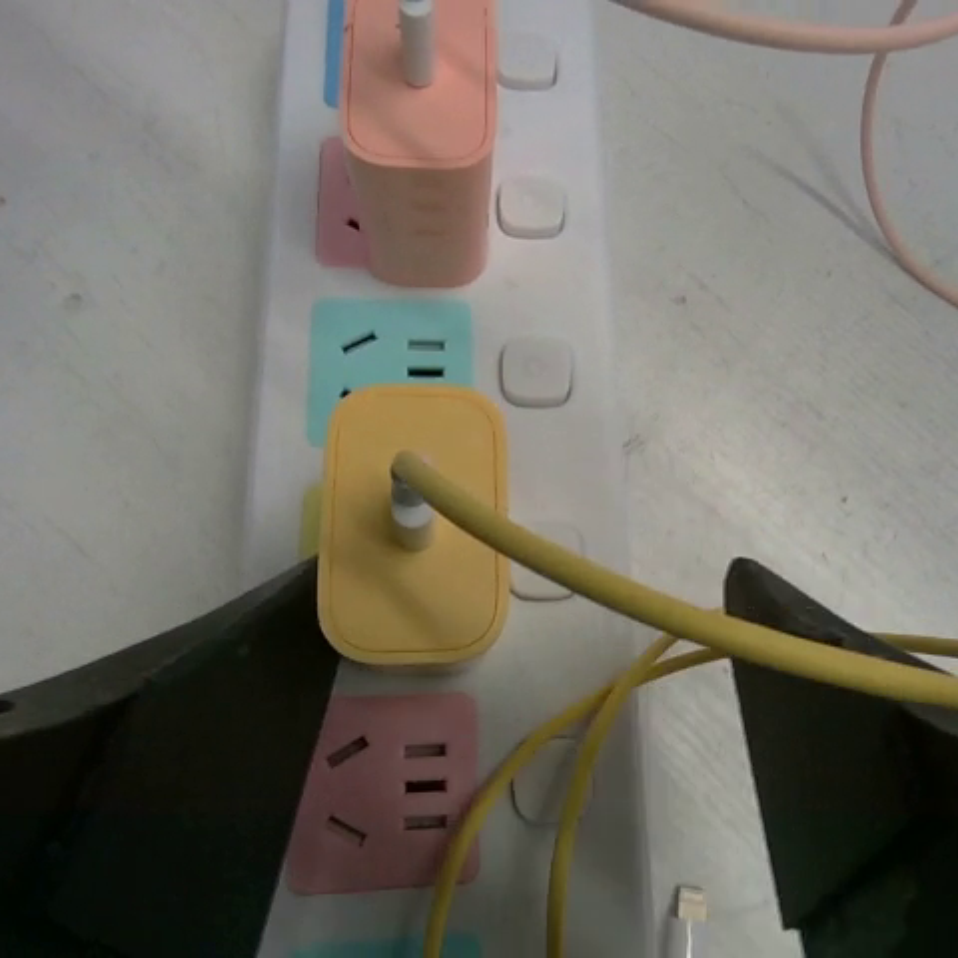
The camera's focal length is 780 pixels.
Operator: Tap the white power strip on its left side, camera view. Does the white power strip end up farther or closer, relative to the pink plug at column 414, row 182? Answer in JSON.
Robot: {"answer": "farther"}
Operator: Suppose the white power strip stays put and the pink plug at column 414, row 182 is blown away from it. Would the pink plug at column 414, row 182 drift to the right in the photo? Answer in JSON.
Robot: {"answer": "no"}
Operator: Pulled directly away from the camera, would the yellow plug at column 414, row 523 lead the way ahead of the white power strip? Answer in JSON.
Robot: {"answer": "no"}
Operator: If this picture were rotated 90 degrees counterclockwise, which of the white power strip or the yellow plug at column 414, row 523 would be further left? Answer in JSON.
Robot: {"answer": "the white power strip"}
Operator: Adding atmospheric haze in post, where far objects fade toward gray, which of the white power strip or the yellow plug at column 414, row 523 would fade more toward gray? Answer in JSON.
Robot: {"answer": "the white power strip"}
